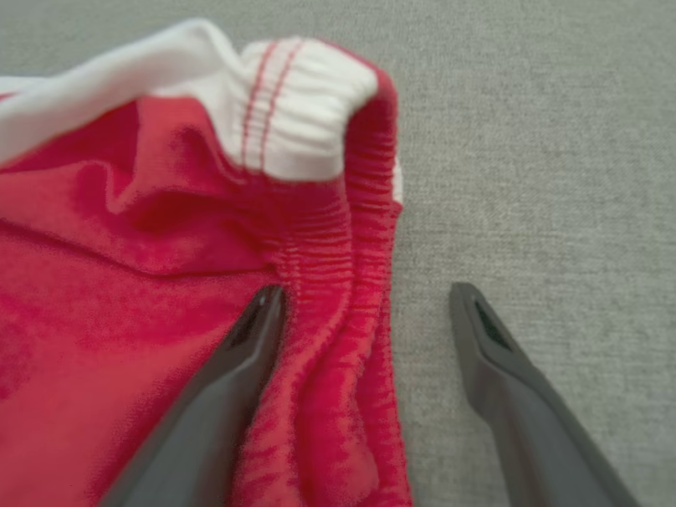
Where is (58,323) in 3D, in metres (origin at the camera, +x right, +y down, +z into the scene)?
(-0.070, 0.018, 0.105)

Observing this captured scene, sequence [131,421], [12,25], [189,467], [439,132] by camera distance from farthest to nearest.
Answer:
1. [12,25]
2. [439,132]
3. [131,421]
4. [189,467]

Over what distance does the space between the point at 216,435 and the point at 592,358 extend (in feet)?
0.27

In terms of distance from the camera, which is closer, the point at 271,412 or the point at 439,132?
the point at 271,412

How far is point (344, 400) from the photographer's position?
3.25 inches

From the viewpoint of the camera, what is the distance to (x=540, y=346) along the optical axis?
9.5cm

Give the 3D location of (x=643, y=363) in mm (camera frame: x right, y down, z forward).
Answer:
(70, 25, 90)

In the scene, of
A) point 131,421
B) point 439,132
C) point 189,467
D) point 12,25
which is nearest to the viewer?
point 189,467

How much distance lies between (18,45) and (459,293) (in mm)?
242

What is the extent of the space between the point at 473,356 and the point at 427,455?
0.02 meters

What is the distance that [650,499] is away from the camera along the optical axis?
77mm

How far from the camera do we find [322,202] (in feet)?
0.27

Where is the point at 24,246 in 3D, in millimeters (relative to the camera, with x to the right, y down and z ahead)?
(-84, -2, 111)

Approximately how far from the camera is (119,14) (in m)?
0.21

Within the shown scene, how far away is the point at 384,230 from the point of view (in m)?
0.09

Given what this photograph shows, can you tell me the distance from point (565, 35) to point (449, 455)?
0.559 ft

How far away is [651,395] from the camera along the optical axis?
87 millimetres

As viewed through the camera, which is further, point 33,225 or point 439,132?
point 439,132

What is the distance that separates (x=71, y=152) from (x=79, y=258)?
2.8cm

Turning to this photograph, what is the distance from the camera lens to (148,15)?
20.8 cm

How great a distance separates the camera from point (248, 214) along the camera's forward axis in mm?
93

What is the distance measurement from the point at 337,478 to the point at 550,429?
1.52 inches

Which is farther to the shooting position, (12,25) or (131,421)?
(12,25)
